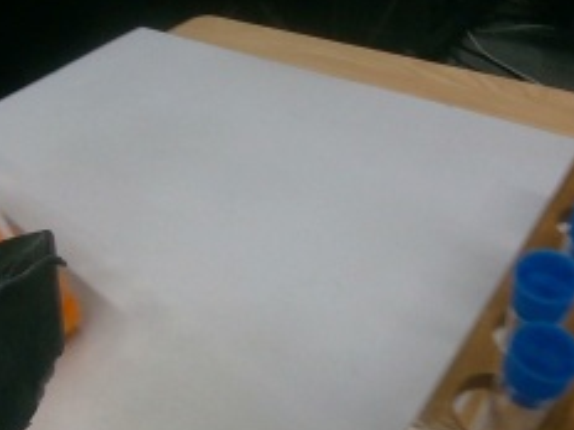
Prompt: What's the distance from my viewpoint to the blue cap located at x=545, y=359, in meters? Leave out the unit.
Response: 0.125

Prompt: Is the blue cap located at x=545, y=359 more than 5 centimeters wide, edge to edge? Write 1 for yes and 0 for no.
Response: 0

